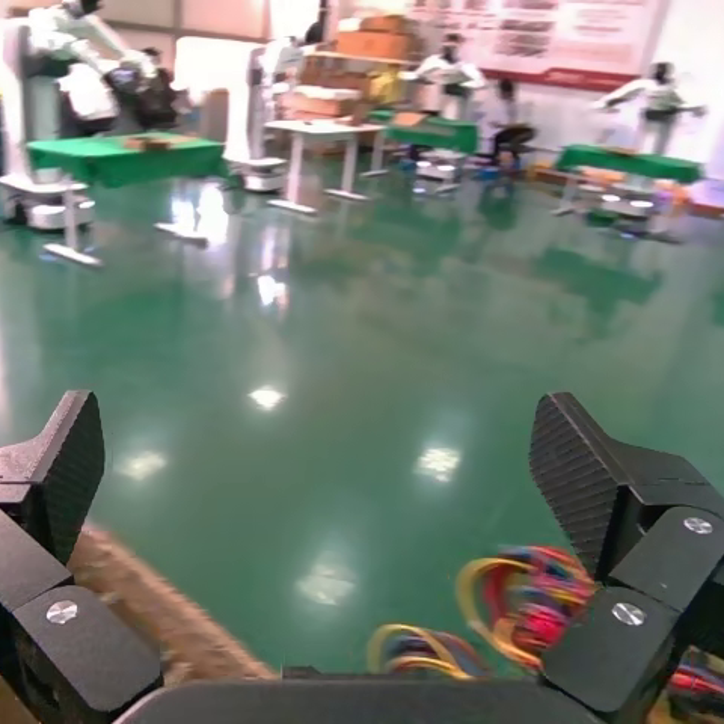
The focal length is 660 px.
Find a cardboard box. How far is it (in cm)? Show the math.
Pixel: (364, 44)
Opposite edges: (338, 42), (416, 48)
Span in the image = sqrt((416 - 338)^2 + (48 - 42)^2) = 78 px
True span ≈ 81.9 cm
Distance from the camera = focal length * true span / span in the image = 660 * 81.9 / 78 = 693.0 cm
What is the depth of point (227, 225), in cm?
478.1
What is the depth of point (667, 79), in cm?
593.0
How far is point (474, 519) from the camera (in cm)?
207.2
